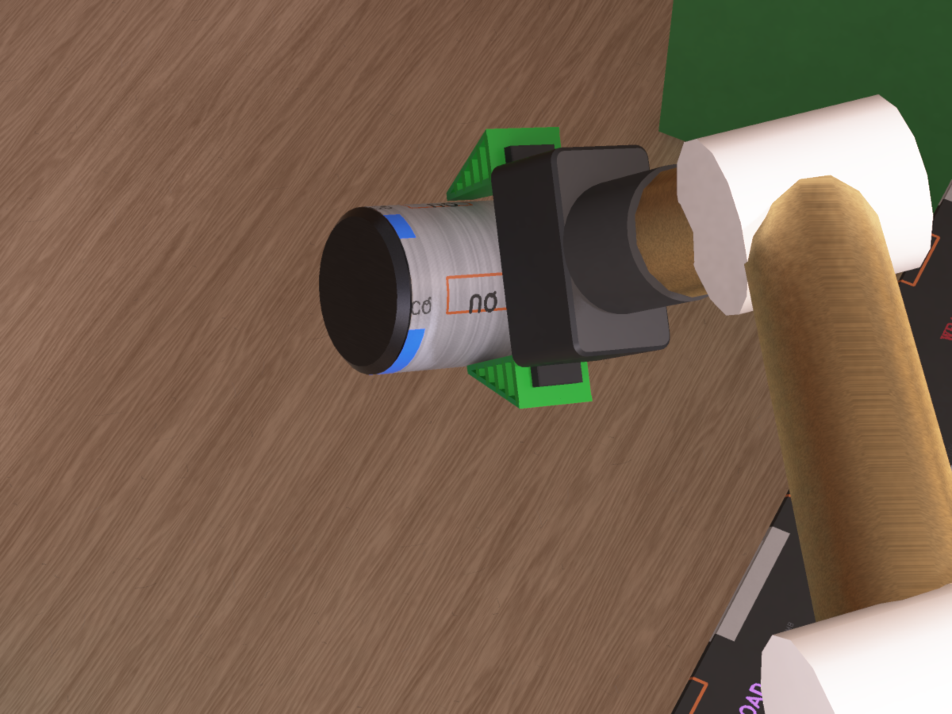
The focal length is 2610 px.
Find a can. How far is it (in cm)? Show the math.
Position in the image: (415, 287)
Opposite edges: (320, 295), (502, 278)
Size in the image = √((502 − 320)² + (295 − 278)²) = 183 px
True size ≈ 8.6 cm
Depth = focal length × true size ÷ size in the image = 2610 × 8.6 ÷ 183 = 122.7 cm
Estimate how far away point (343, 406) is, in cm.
264.3
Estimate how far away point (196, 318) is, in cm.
270.9
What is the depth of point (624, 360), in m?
2.688
